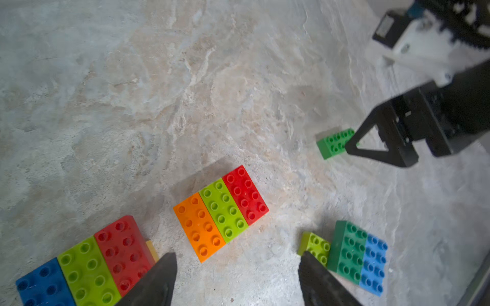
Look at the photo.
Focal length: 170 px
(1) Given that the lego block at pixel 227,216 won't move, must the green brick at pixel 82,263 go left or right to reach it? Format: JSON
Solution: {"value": "right"}
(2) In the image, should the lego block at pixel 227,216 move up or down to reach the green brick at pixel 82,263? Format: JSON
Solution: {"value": "down"}
